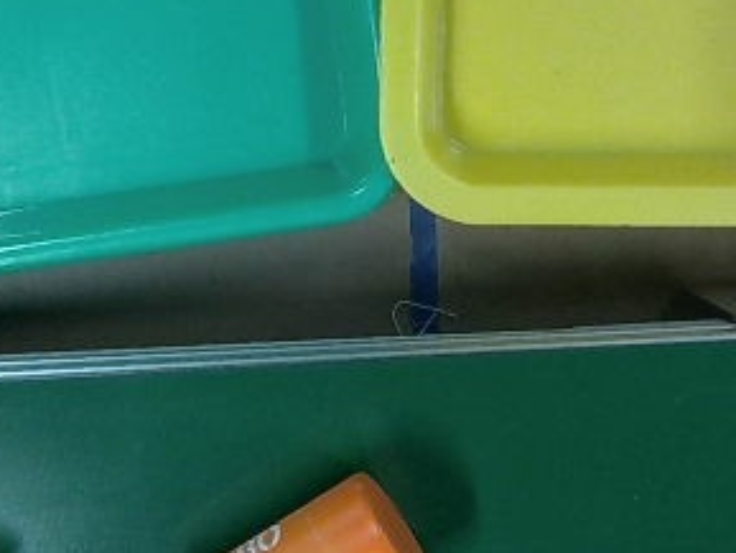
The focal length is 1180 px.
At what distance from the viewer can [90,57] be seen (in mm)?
426

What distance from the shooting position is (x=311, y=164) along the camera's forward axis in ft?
1.430

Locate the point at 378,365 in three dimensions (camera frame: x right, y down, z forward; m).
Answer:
(0.003, 0.029, 0.386)

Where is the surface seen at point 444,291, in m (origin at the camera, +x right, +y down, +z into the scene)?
(0.029, 0.006, 0.453)

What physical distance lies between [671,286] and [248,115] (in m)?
0.173

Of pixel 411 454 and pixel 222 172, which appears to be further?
pixel 222 172

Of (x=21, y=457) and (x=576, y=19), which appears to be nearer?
(x=21, y=457)

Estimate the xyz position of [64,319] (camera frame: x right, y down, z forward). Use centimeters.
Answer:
(-11.5, 1.6, 44.8)

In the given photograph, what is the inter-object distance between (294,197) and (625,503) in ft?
0.504

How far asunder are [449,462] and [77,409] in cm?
12.3

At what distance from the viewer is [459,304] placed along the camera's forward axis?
1.489 ft

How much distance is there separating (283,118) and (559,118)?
0.334 feet

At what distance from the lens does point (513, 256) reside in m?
0.451

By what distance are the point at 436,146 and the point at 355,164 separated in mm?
30

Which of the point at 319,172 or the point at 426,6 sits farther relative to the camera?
the point at 319,172

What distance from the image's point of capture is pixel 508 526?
0.398m

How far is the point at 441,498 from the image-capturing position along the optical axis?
396 mm

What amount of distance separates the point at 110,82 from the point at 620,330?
0.659ft

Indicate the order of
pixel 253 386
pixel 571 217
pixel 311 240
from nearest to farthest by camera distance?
pixel 253 386 < pixel 571 217 < pixel 311 240

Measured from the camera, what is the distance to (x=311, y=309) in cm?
45.2

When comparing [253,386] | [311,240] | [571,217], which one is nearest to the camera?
[253,386]

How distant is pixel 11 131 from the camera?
43.0 cm

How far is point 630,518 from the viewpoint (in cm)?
39.9
